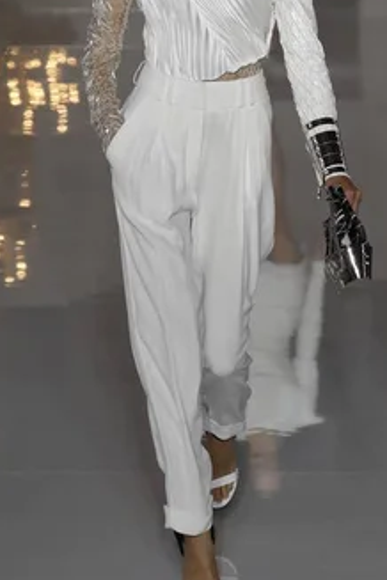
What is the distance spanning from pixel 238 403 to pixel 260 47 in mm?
1045

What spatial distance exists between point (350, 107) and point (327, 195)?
26.4ft

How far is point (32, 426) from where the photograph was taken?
37.5 feet

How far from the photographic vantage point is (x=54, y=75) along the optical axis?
1791cm

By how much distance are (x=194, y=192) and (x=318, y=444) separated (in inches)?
77.4

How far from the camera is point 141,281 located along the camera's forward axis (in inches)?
370

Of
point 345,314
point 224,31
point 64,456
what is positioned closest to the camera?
point 224,31

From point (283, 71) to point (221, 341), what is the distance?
8630 mm

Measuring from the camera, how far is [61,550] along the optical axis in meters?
10.1

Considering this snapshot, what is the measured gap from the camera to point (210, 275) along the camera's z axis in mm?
9539

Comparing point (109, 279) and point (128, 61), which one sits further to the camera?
point (128, 61)

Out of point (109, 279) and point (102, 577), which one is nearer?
point (102, 577)

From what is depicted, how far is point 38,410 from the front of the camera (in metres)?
11.7

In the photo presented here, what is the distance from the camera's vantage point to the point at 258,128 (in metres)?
9.34

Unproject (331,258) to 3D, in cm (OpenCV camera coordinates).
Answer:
(25, -6, 890)

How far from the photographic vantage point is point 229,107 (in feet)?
30.4

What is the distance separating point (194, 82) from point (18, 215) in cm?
560

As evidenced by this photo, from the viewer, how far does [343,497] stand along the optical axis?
10.6 metres

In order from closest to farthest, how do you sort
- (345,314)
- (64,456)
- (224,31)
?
(224,31) < (64,456) < (345,314)

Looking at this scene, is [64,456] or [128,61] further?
[128,61]

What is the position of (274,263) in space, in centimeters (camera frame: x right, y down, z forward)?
(23, -8, 1393)

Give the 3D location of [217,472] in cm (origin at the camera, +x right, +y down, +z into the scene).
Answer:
(5, 39, 1038)

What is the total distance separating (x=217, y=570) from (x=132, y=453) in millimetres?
1452
